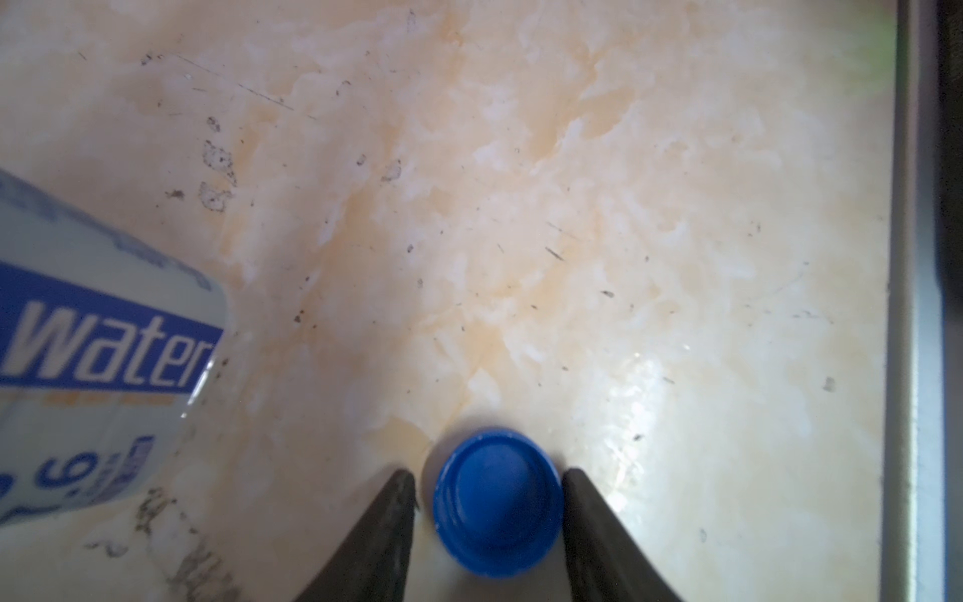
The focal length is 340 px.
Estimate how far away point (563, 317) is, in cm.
10.9
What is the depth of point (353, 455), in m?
0.10
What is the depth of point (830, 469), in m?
0.10
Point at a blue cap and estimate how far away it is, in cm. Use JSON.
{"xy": [499, 500], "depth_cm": 9.3}
